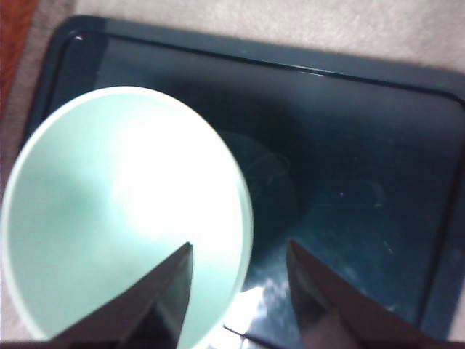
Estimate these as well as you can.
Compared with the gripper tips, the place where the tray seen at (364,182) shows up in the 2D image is higher.
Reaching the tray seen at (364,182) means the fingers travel 0.061m right, 0.010m up and 0.044m forward.
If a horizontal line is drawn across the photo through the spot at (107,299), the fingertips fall above it.
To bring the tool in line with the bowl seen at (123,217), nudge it left.
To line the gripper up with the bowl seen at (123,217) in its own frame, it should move 0.069m left and 0.023m down.
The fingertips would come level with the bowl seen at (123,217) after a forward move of 0.069m.
